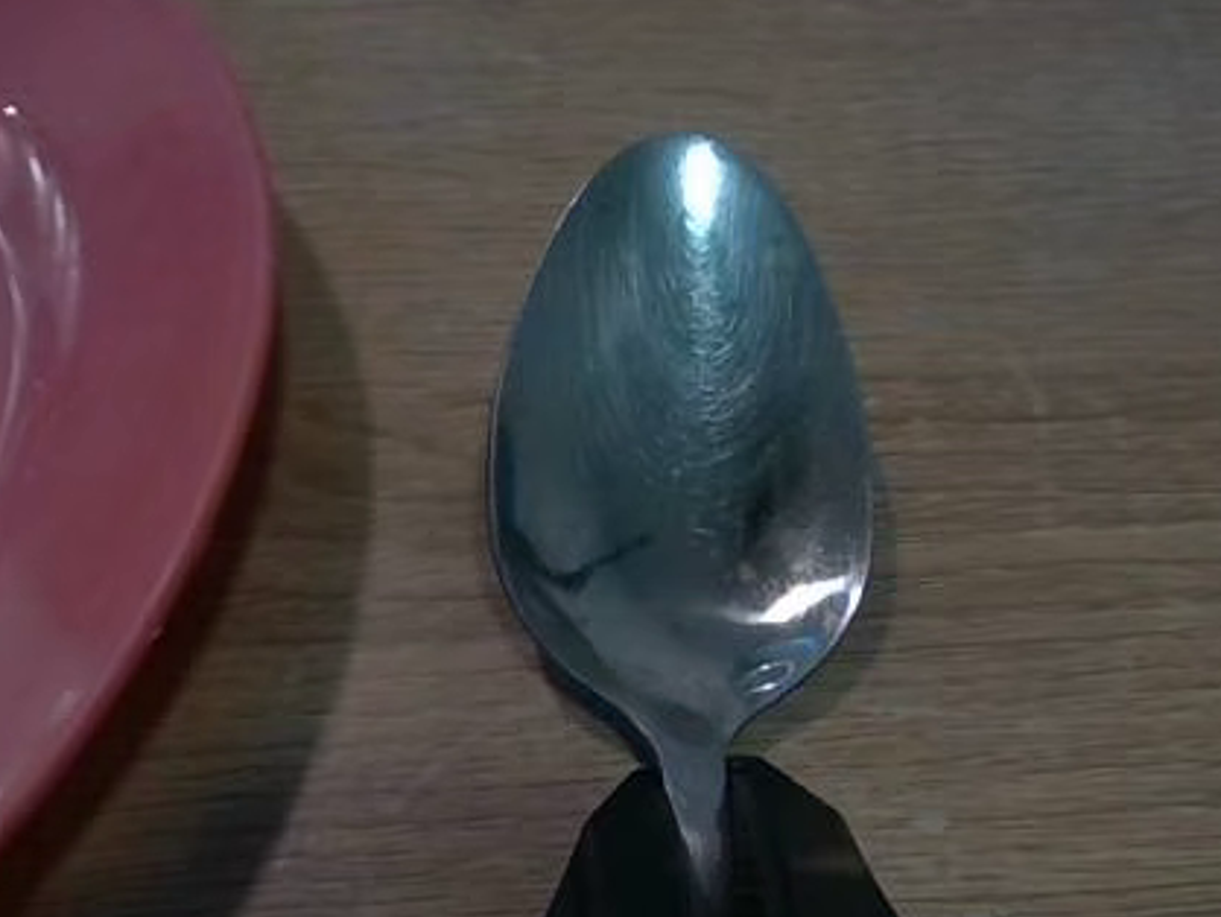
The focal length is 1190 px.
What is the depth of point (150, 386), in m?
0.107
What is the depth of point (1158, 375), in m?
0.130
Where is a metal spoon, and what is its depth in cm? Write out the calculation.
Position in the image: (682, 462)
Endpoints: (492, 516), (871, 516)
Size in the image = 871 - 492 = 379 px
Physical size ≈ 3.4 cm
Distance from the camera = focal length * physical size / size in the image = 1190 * 3.4 / 379 = 10.7 cm
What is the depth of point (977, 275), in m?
0.136
